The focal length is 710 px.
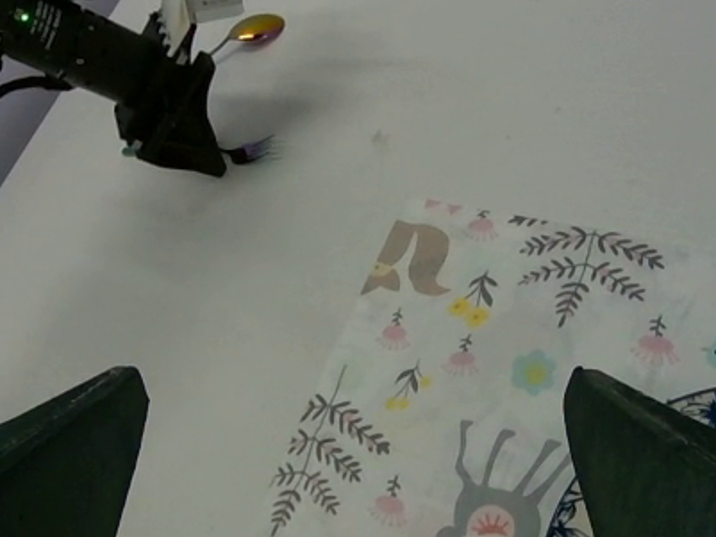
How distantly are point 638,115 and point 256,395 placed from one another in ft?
1.059

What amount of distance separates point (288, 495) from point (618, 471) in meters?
0.362

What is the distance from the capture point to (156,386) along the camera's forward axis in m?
0.547

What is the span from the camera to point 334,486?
0.437 meters

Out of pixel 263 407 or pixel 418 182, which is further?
pixel 418 182

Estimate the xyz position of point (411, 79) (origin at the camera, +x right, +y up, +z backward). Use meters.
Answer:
(0.044, 0.155, -0.580)

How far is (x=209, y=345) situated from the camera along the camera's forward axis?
54.2cm

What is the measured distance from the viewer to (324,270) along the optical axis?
0.525m

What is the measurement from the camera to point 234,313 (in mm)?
545

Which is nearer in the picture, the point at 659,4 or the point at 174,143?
the point at 659,4

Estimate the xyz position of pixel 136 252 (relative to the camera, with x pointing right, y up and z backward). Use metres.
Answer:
(-0.200, 0.014, -0.634)

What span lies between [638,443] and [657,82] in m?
0.424

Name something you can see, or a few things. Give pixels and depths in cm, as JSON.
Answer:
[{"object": "gold-tinted spoon", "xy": [254, 29], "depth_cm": 70.0}]

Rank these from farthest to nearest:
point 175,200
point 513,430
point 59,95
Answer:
1. point 59,95
2. point 175,200
3. point 513,430

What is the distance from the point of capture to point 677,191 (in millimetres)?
429

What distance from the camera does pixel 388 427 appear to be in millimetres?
439

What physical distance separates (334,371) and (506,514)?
5.93 inches

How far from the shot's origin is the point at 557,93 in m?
0.506
